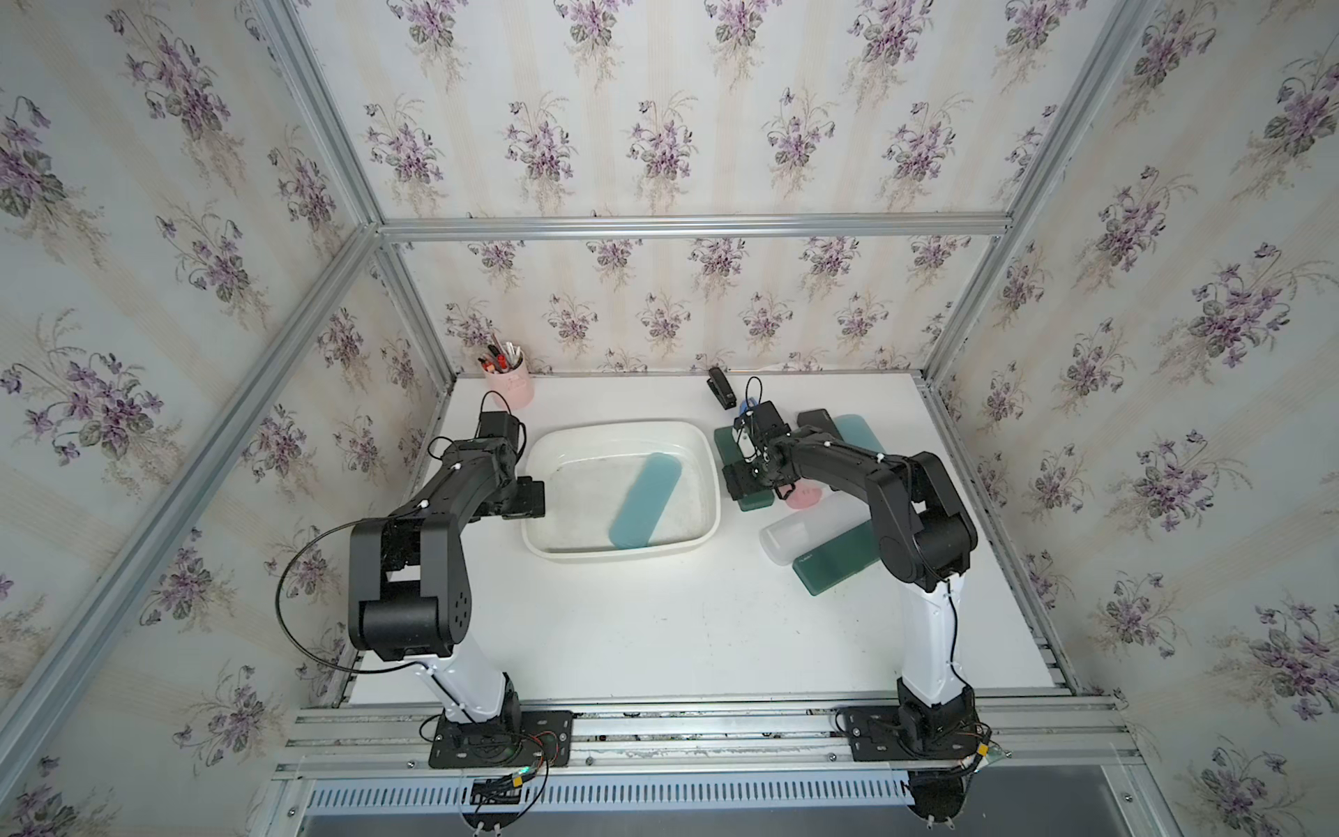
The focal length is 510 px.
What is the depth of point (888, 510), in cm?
55.8
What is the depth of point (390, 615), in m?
0.468
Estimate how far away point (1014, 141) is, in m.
0.881
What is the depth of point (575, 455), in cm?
105.4
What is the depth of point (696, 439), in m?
1.023
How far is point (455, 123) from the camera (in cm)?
84.4
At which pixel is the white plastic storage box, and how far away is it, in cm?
(590, 467), 106.0 cm
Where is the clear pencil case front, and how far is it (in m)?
(784, 540), 0.943 m
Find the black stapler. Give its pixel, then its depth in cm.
(720, 387), 116.3 cm
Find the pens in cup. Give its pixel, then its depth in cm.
(495, 363), 107.3 cm
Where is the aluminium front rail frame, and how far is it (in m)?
(1052, 755), 0.742 m
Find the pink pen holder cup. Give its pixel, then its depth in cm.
(517, 383), 109.9 cm
